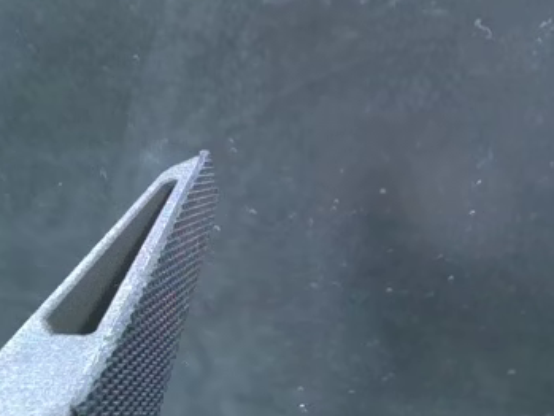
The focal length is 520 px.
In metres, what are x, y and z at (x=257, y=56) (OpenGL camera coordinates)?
(-0.007, 0.067, -0.230)

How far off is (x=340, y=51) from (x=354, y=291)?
0.107 meters

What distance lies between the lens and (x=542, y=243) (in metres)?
0.186

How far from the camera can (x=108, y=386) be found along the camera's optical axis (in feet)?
0.277

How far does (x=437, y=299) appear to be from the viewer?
0.604 ft

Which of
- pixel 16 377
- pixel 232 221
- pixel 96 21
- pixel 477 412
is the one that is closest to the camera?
pixel 16 377

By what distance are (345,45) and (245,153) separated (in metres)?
0.067

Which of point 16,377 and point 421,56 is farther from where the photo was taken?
point 421,56

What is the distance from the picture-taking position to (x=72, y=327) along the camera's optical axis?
9.3cm

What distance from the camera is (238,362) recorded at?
186 millimetres

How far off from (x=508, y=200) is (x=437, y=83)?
0.198 ft

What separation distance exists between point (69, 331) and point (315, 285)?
111 millimetres

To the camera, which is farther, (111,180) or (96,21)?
(96,21)

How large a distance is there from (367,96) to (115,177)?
0.353ft

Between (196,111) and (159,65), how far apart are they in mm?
29

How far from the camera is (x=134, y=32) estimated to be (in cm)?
24.2

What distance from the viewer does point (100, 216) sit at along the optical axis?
21.2cm

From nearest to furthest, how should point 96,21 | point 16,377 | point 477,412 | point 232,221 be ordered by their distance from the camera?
point 16,377, point 477,412, point 232,221, point 96,21

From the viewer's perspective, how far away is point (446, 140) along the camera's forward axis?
0.206 metres

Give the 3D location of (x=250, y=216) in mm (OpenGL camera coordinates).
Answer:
(-9, -3, -205)

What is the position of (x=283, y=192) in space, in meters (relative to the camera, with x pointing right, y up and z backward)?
(0.003, 0.006, -0.206)

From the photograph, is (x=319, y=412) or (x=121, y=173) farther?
(x=121, y=173)

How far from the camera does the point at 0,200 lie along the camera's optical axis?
22.0 centimetres
